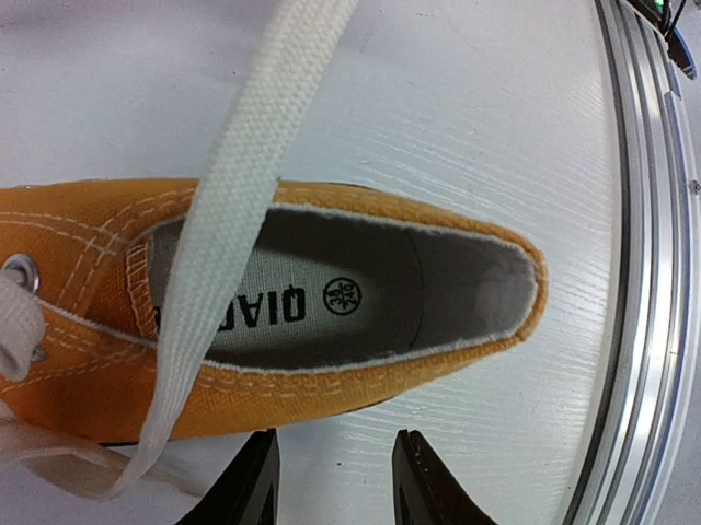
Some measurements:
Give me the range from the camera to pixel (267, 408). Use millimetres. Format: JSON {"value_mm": 72}
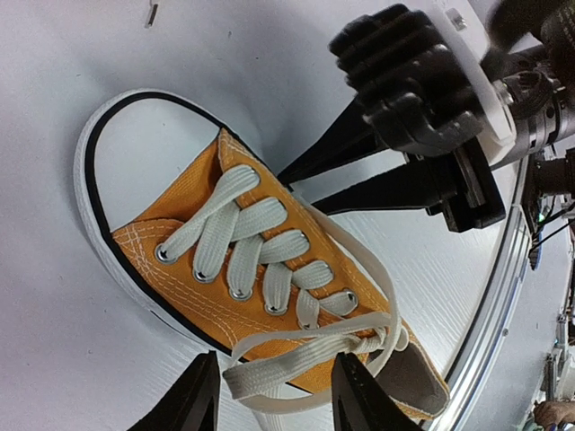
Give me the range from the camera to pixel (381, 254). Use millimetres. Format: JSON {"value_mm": 221}
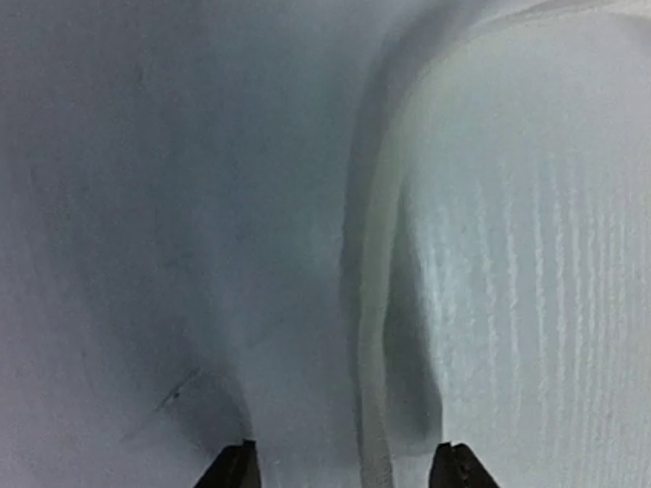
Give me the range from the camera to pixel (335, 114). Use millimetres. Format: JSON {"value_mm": 82}
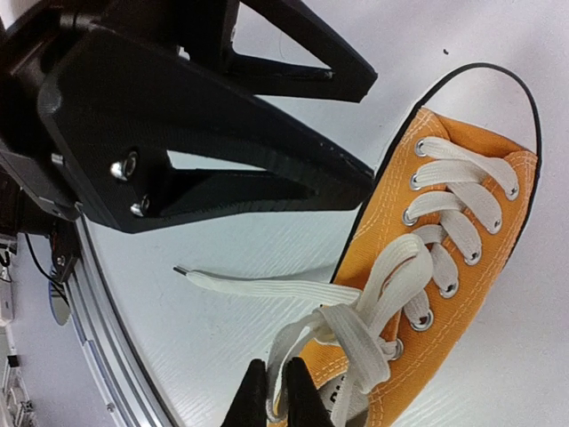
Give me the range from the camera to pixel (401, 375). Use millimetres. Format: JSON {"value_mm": 103}
